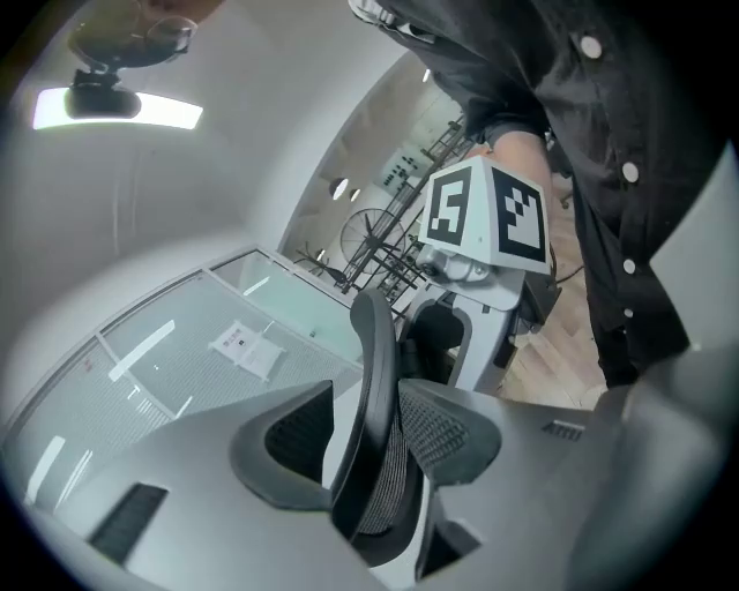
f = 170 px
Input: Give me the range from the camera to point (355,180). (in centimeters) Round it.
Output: 565 centimeters
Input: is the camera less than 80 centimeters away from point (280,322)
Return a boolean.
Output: False
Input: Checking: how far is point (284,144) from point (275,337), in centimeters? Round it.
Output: 231 centimeters
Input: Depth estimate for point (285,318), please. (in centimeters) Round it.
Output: 162 centimeters
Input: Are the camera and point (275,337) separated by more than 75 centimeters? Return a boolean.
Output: True
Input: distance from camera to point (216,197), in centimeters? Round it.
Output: 190 centimeters
